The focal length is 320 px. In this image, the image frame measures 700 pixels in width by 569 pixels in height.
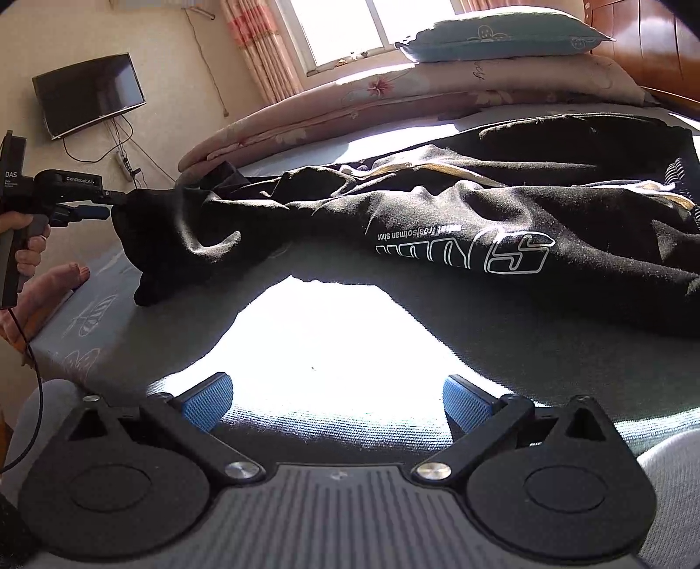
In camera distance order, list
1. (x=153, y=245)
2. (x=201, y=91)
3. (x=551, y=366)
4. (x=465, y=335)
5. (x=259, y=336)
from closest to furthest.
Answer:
1. (x=551, y=366)
2. (x=465, y=335)
3. (x=259, y=336)
4. (x=153, y=245)
5. (x=201, y=91)

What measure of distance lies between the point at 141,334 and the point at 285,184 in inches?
9.86

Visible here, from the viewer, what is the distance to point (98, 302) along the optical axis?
0.50 m

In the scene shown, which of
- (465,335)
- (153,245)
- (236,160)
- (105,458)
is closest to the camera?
(105,458)

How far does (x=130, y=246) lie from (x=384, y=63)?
2.56 metres

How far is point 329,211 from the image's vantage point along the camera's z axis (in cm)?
30.0

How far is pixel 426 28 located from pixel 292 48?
1.99 m

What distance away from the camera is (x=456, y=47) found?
713mm

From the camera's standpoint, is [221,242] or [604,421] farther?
[221,242]

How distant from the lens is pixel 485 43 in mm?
672

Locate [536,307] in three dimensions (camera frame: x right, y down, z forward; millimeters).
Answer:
(118, 4, 170)

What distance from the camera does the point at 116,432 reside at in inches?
2.42

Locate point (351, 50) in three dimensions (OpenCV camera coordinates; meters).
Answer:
(0.105, -2.069, 2.120)

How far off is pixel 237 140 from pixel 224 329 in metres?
1.20

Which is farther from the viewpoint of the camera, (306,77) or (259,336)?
(306,77)

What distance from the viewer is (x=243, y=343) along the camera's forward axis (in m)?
0.25

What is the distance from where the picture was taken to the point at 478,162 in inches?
10.82

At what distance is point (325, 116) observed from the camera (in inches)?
40.62

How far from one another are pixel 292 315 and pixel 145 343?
0.18 m

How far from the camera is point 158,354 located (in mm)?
279

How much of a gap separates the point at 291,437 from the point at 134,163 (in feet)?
6.89

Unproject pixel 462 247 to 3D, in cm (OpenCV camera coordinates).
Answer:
(7.4, -3.2, 18.3)

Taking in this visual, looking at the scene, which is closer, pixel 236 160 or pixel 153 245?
pixel 153 245
